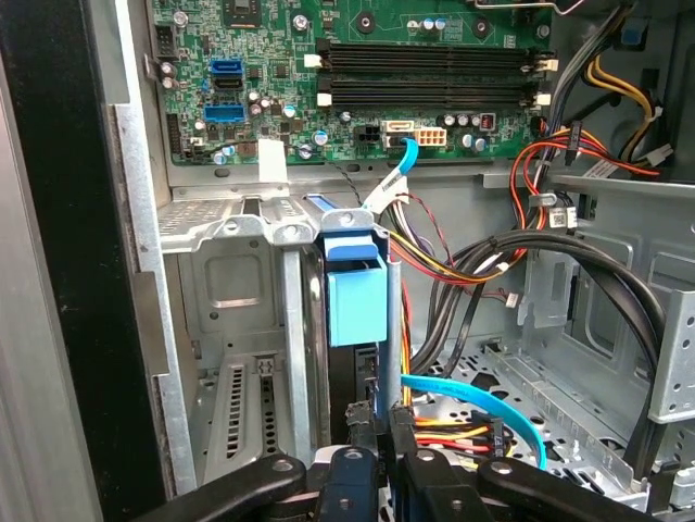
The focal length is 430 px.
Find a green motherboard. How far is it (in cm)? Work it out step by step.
Location: (339, 78)
Edge pixels: (161, 82), (542, 82)
Apparent size = 542 - 161 = 381 px
Physical size ≈ 23.5 cm
Distance from the camera = focal length · physical size / apparent size = 430 · 23.5 / 381 = 26.5 cm
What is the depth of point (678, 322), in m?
0.177
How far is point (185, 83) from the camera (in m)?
0.248
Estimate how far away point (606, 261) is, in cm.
22.9
